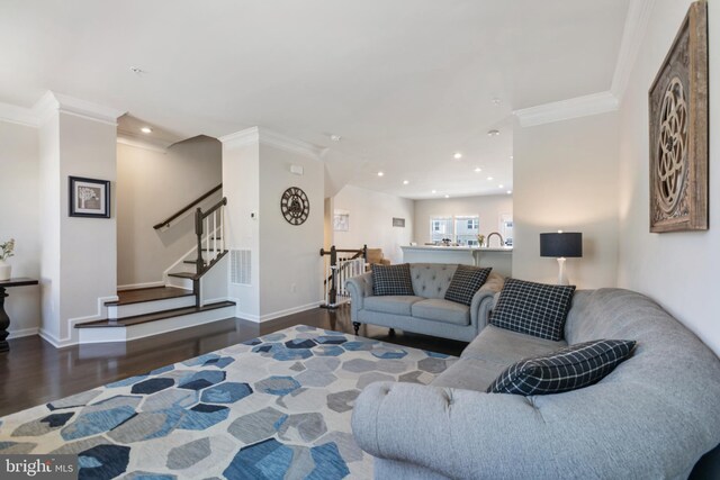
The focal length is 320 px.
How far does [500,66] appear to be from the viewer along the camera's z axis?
296 cm

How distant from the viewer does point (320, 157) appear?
586cm

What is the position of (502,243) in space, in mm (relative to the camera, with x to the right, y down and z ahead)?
(4507, 107, 10242)

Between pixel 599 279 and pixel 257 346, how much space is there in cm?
391

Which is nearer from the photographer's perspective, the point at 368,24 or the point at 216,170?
the point at 368,24

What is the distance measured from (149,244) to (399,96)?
475 cm

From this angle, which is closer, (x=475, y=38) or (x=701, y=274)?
(x=701, y=274)

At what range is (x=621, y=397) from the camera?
896 millimetres

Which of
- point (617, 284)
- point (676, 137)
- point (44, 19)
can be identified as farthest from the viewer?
point (617, 284)

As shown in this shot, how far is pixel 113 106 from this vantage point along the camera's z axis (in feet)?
12.5

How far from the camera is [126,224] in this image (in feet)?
17.1

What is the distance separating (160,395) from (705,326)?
130 inches

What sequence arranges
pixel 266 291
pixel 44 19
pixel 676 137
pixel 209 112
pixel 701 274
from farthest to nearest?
1. pixel 266 291
2. pixel 209 112
3. pixel 44 19
4. pixel 676 137
5. pixel 701 274

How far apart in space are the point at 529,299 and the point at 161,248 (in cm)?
571

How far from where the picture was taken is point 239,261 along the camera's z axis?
5.04 m

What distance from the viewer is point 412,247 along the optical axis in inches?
243

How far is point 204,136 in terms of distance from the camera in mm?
5934

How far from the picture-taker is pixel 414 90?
11.3 feet

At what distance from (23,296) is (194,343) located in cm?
225

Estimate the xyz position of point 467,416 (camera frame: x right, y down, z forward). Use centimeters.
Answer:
(31, 50, 92)

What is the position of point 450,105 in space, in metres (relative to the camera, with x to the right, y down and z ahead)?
(1.07, -1.59, 3.82)

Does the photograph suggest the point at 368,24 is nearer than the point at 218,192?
Yes

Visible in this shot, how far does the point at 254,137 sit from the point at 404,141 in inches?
92.4
